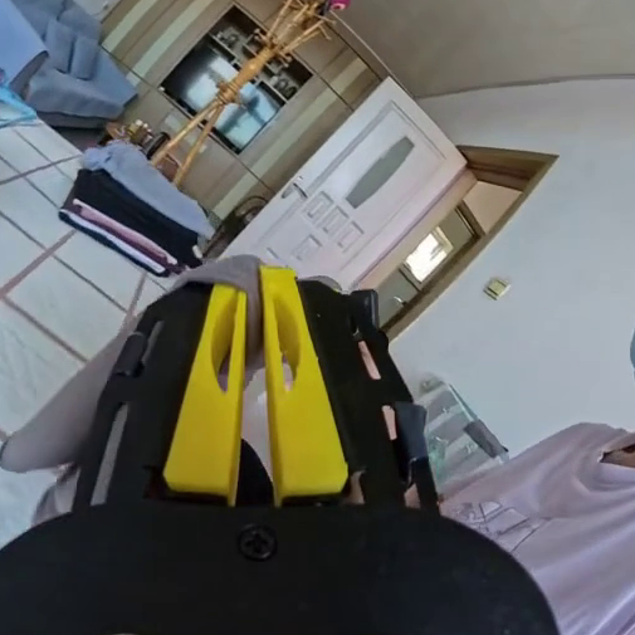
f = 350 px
What's the distance to the surface at (491, 141) from the camera position?
(A) 2.40 m
(B) 1.64 m
(A) 2.40 m

Quick check: how far is the surface at (491, 141) from the surface at (418, 469)?
(A) 4.35 m
(B) 3.02 m
(B) 3.02 m

How much greater is the camera distance to the surface at (149, 63) than to the surface at (418, 469)?
(A) 2.97 m
(B) 6.46 m
(A) 2.97 m

Find the real distance, not the image one, between the surface at (91, 203) and the surface at (149, 63).
(A) 9.18 m
(B) 3.82 m
(C) 5.92 m
(B) 3.82 m

Is the surface at (239, 184) at a shallower depth than the surface at (91, 203)?
(A) No
(B) Yes
(A) No

Tell me how far it is between the surface at (239, 184) and the surface at (340, 104).
(A) 1.57 m
(B) 1.10 m
(A) 1.57 m

